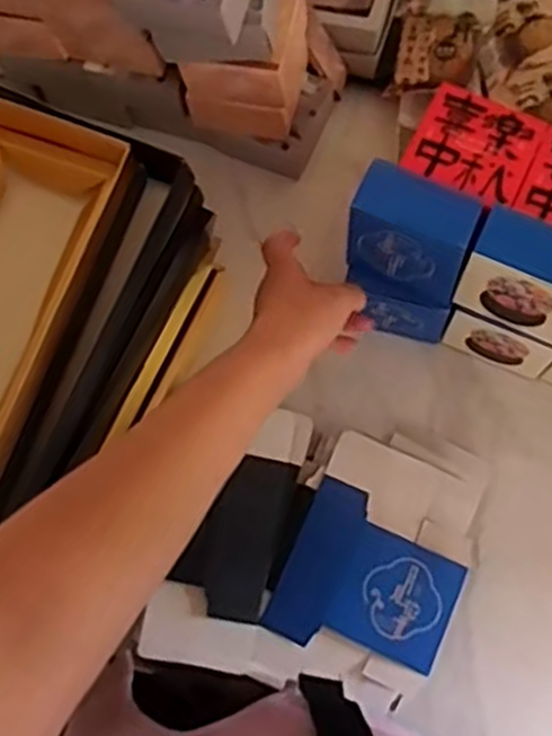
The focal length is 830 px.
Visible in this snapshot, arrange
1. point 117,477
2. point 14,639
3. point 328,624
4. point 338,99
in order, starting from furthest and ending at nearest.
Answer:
point 338,99 → point 328,624 → point 117,477 → point 14,639

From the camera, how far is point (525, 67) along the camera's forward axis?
722 mm

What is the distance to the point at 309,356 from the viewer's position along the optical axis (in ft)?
1.75

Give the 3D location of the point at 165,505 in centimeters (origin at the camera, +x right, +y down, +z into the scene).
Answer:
(-6.1, 7.4, 46.8)

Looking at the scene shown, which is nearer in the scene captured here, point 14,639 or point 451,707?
point 14,639

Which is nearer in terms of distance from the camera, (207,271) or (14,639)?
(14,639)

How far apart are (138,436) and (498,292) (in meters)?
0.28

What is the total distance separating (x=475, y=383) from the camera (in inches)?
27.53

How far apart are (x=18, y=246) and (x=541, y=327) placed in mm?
397

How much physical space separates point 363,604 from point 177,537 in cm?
22.4

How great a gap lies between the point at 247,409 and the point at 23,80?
1.446ft

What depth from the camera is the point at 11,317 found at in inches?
25.27

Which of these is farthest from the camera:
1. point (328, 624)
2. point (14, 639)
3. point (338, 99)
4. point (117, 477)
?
point (338, 99)

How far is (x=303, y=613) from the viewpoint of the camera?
647mm

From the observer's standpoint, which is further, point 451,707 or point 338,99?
point 338,99

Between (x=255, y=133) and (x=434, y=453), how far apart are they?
1.033ft

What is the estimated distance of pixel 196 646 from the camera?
647 mm

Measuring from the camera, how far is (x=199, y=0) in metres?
0.54

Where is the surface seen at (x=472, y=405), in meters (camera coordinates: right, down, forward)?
(0.166, 0.029, 0.699)

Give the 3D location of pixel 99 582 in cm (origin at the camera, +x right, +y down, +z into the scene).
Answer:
(-8.8, 10.6, 43.2)

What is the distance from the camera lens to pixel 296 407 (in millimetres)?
713

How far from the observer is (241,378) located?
0.50m

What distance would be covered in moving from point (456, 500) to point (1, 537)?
0.36 m
